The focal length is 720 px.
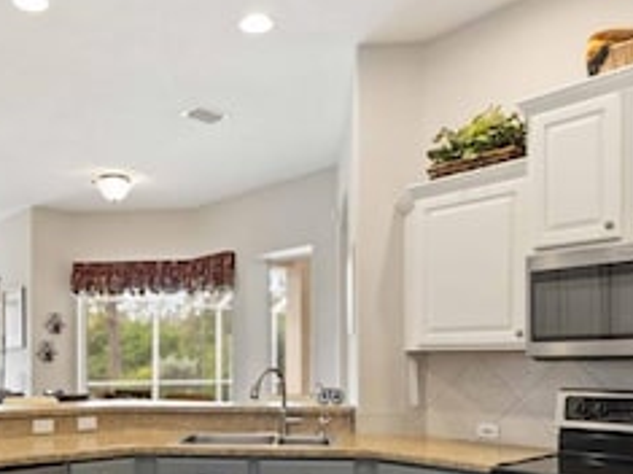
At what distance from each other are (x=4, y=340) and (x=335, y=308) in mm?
4067

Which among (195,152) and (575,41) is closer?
(575,41)

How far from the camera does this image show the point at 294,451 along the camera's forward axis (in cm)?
315

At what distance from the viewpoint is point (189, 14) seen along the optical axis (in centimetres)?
362

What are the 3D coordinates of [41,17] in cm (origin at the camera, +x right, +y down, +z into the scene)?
(-136, -104, 355)

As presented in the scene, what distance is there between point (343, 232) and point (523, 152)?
2.38m

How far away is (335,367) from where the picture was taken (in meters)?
5.97

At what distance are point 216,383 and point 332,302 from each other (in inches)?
70.0

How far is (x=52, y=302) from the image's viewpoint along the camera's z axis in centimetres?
730

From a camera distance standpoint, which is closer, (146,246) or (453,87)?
(453,87)

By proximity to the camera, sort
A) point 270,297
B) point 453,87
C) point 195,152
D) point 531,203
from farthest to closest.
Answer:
point 270,297 > point 195,152 > point 453,87 > point 531,203

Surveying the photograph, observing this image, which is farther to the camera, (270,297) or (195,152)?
(270,297)

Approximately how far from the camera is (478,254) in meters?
3.36

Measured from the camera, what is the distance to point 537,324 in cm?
309

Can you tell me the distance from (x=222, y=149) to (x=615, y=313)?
3541 mm

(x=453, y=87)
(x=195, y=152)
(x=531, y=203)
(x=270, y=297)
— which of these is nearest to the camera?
(x=531, y=203)

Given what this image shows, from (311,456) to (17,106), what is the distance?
9.95 ft

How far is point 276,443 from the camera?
11.3ft

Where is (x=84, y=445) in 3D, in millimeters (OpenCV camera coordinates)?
(-1087, 975, 3138)

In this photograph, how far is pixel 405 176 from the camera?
3970mm

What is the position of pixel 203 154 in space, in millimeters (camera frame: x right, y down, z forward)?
(-943, -619, 5845)

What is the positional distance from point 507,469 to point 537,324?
26.1 inches

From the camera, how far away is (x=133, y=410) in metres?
3.79
